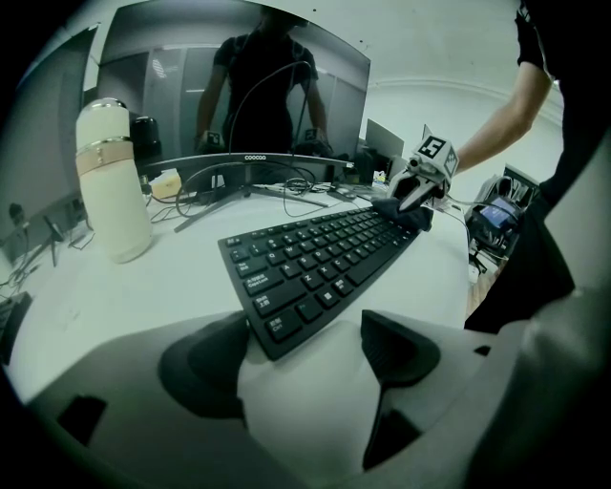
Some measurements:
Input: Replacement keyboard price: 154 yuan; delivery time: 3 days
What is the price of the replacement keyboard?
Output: 154 yuan
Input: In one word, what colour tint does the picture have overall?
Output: Greenish
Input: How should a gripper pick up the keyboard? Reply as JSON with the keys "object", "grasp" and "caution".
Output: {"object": "keyboard", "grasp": "hold it by its edges and keep it level", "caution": "avoid pressing the keys"}
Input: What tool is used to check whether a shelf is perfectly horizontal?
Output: A spirit level
Input: What's the depth to the spot at pixel <224, 118> in centimeters? Tell me briefly.
Output: Maybe 19.3 centimetres.
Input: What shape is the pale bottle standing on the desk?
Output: Tall and cylindrical
